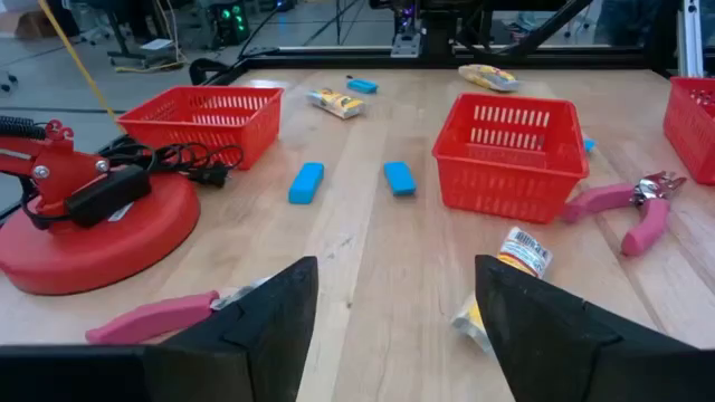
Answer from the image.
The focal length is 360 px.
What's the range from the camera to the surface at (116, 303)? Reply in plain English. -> The range from the camera to the surface at (116, 303) is 25.4 centimeters.
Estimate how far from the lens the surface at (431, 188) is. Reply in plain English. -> The camera sees the surface at (431, 188) at a depth of 35.1 centimeters.
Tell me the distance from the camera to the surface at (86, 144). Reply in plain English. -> Measured from the camera, the surface at (86, 144) is 241.9 centimeters away.
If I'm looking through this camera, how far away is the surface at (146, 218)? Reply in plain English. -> The surface at (146, 218) sits 29.0 centimeters from the camera.
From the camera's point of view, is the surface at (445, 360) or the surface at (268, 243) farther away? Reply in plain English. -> Of the surface at (268, 243) and the surface at (445, 360), the camera is farther from the surface at (268, 243).
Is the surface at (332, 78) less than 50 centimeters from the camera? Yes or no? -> No
